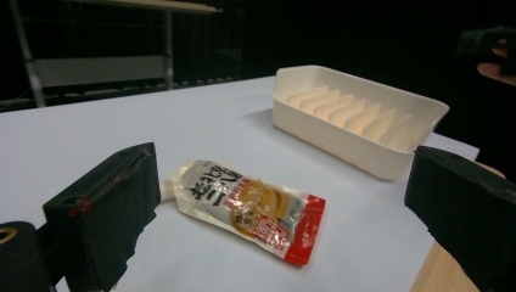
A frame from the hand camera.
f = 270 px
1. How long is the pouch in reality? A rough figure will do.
15 centimetres
